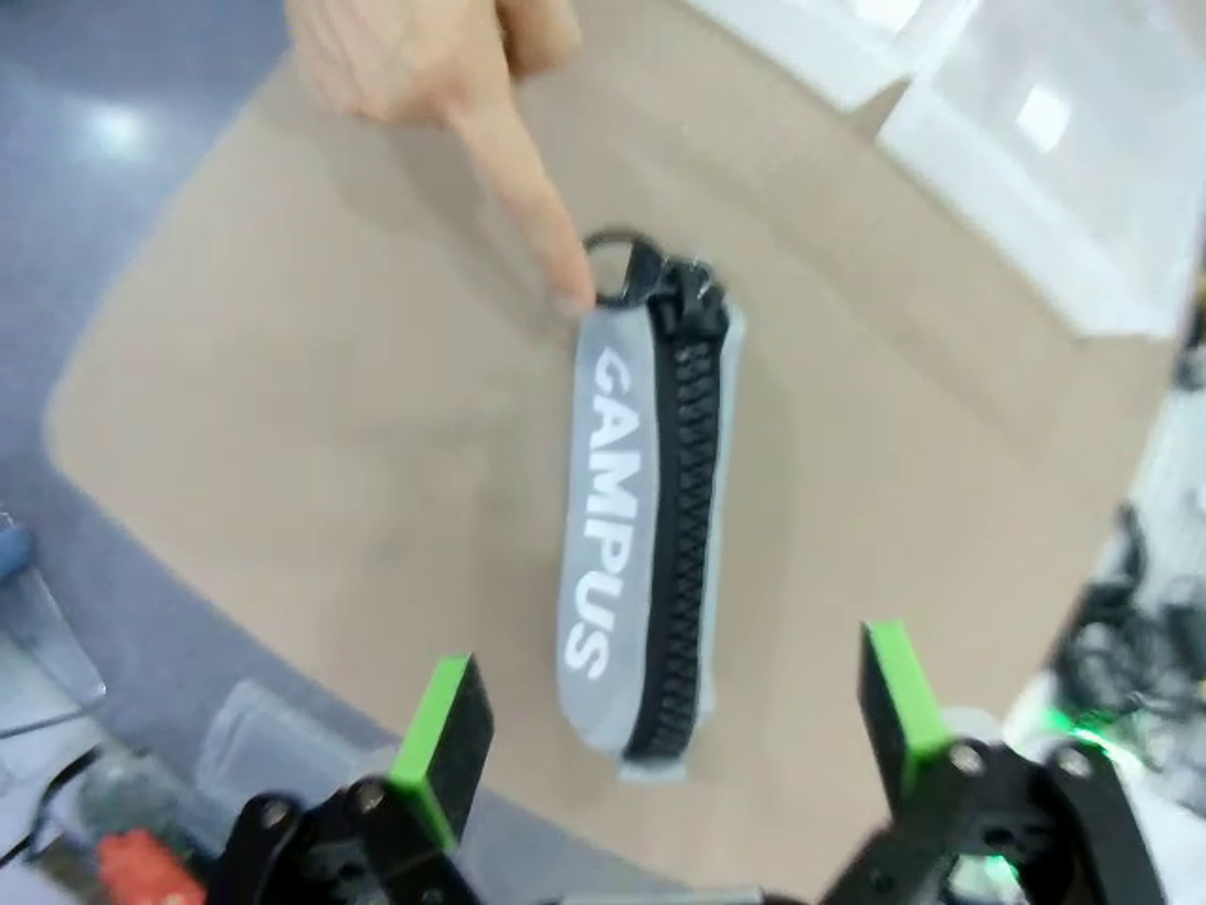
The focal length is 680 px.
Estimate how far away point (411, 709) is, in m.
0.329
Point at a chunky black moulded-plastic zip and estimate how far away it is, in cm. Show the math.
Position in the image: (681, 293)
Endpoints: (662, 255), (686, 745)
Size in the image = sqrt((686 - 662)^2 + (745 - 255)^2) = 491 px
True size ≈ 19.9 cm
Distance from the camera = focal length * true size / size in the image = 680 * 19.9 / 491 = 27.6 cm
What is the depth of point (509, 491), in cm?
33.3
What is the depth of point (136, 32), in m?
1.111
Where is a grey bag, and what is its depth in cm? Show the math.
Position in the image: (660, 344)
Endpoints: (623, 761), (667, 257)
Size in the image = sqrt((667 - 623)^2 + (761 - 257)^2) = 506 px
True size ≈ 20.6 cm
Distance from the camera = focal length * true size / size in the image = 680 * 20.6 / 506 = 27.7 cm
